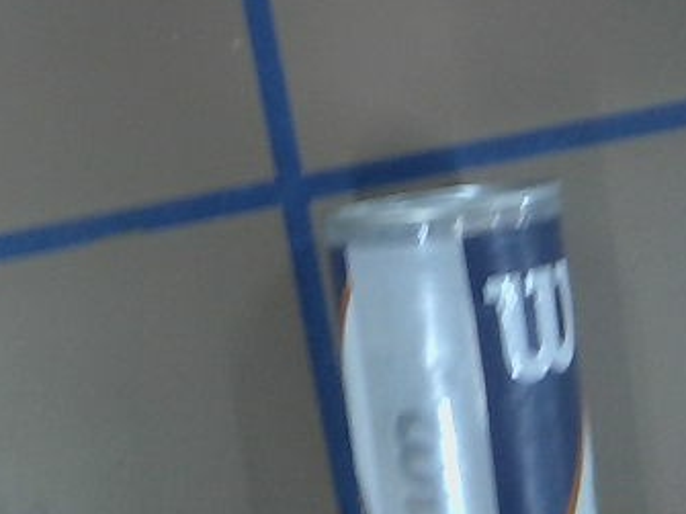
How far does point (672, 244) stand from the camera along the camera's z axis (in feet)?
1.190

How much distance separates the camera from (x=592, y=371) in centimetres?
36.3

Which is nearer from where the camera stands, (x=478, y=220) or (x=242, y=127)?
(x=478, y=220)

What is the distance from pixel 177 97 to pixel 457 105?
102mm

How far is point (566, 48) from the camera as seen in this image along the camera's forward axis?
0.352 m

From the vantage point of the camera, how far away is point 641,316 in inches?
14.30

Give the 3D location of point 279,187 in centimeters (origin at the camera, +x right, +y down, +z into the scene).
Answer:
(-2.3, -2.5, 34.2)

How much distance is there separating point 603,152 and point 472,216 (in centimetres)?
9.6

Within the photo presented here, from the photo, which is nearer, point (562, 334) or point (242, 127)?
point (562, 334)

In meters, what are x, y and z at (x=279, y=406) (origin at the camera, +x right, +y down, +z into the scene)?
(-0.023, 0.054, 0.348)

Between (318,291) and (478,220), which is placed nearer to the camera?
(478,220)

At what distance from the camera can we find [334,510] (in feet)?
1.161

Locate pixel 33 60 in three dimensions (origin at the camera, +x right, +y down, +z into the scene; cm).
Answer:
(-11.0, -7.0, 32.7)

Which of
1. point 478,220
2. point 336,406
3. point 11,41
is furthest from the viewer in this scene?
point 336,406

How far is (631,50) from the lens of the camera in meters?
0.355

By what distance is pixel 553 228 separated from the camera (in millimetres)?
292

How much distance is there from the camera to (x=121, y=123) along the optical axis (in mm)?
333

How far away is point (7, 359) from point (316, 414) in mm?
113

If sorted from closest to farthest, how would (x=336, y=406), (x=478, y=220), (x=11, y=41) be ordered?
(x=478, y=220) < (x=11, y=41) < (x=336, y=406)

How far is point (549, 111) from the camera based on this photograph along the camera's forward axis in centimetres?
35.3

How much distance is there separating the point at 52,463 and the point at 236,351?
0.078 metres

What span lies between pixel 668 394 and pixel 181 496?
182 mm

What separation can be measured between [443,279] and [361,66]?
3.87 inches
